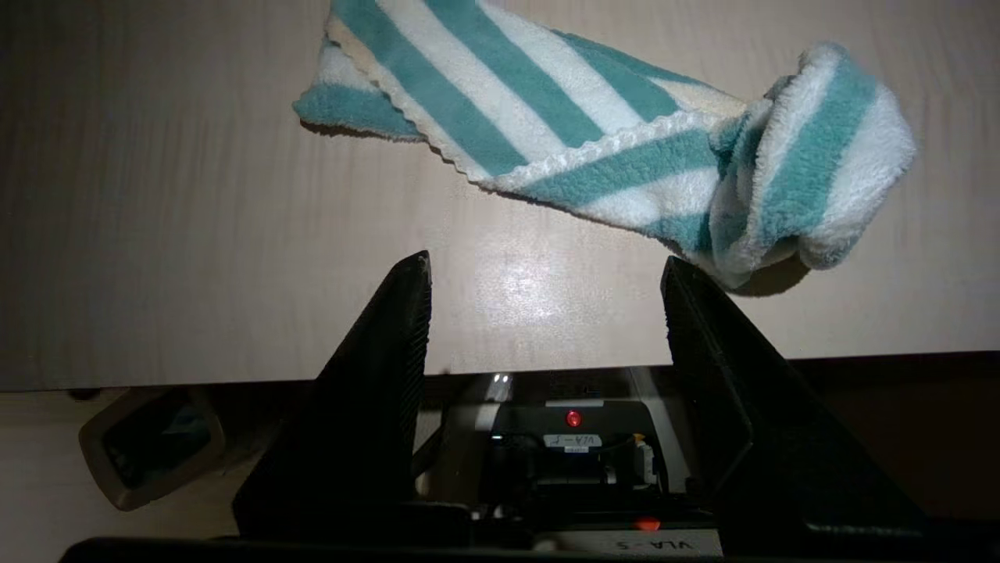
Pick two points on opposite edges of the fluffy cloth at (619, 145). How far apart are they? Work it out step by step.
Real size ≈ 37.0 cm
Edge pixels: (293, 106), (896, 178)
Apparent size = √((896 - 293)² + (178 - 106)²) = 607 px
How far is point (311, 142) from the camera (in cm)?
37.7
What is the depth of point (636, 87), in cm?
35.9
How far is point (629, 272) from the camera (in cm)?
37.5
